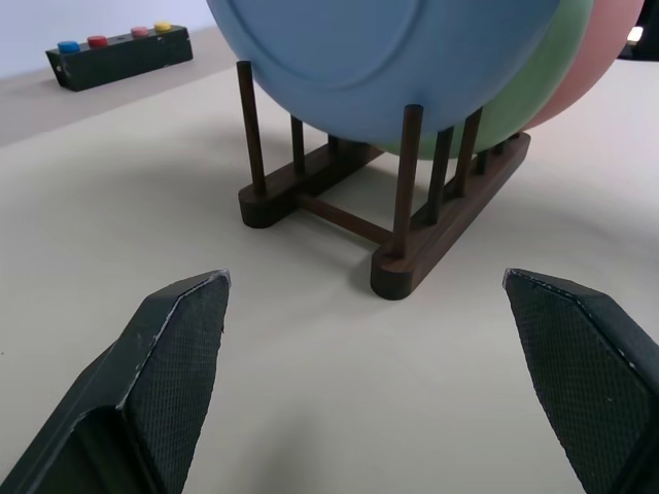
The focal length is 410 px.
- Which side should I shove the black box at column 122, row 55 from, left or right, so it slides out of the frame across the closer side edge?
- Right.
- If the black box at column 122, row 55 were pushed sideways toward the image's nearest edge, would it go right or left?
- Left.
